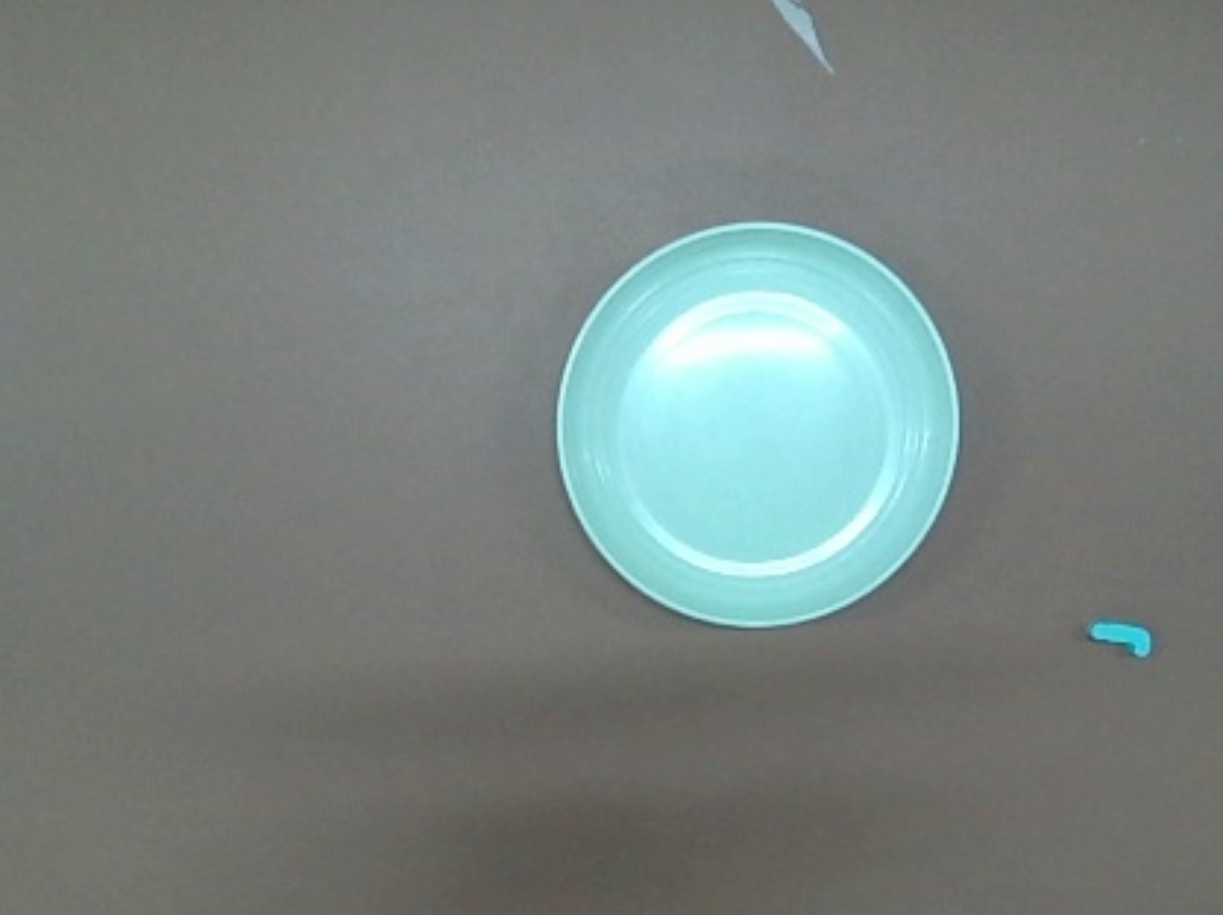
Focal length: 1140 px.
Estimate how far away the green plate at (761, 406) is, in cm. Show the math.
Real size ~ 19.7 cm
Edges: (758, 224), (758, 626)
Size in the image = 626 - 224 = 402 px
Depth = focal length * real size / size in the image = 1140 * 19.7 / 402 = 55.9 cm
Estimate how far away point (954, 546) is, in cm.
59.3
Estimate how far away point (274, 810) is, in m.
0.60
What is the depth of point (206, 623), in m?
0.59
